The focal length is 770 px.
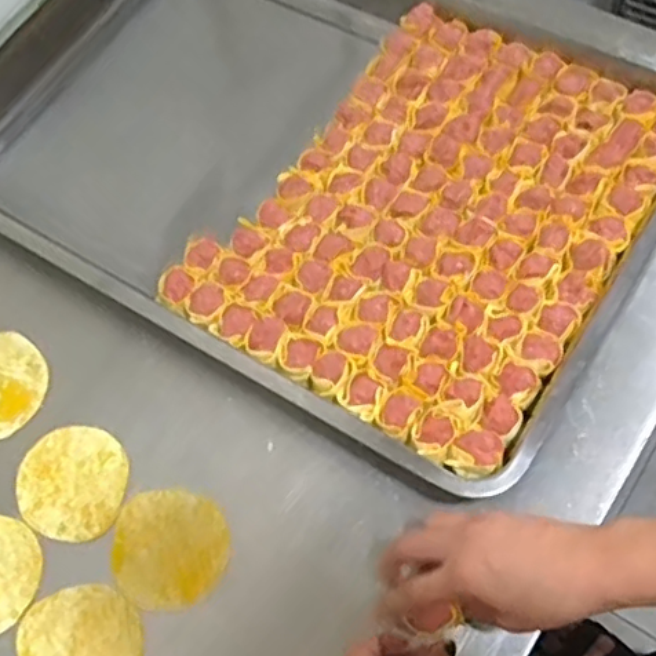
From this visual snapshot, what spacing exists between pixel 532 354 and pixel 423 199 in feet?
0.511

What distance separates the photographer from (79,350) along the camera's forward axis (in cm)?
62.2

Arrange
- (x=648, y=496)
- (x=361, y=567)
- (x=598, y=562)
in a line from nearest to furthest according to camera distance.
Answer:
(x=598, y=562), (x=361, y=567), (x=648, y=496)

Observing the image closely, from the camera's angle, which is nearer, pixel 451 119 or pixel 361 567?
pixel 361 567

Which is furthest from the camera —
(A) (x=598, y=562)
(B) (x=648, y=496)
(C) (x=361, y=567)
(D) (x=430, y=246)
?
(B) (x=648, y=496)

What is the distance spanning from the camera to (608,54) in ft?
2.064

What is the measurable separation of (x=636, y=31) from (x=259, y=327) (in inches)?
17.19

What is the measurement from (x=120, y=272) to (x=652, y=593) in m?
0.468

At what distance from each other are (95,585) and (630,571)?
353mm

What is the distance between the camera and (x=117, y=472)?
22.45 inches

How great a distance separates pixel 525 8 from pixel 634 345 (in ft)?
1.005

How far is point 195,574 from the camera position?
0.526 meters

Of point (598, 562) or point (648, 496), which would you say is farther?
point (648, 496)

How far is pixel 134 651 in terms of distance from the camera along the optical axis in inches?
20.04

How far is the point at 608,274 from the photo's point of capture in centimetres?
55.7

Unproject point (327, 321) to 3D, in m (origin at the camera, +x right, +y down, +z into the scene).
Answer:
(0.000, -0.004, 0.571)

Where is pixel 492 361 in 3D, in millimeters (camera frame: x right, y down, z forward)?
(117, 24, 538)

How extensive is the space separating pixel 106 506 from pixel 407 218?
0.311 m

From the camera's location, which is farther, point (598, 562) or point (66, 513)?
point (66, 513)

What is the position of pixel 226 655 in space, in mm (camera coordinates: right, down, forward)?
(-67, 218, 503)

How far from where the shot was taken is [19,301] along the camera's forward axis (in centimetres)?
64.9

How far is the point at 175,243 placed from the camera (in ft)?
2.182

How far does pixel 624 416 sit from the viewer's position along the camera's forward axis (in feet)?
1.776
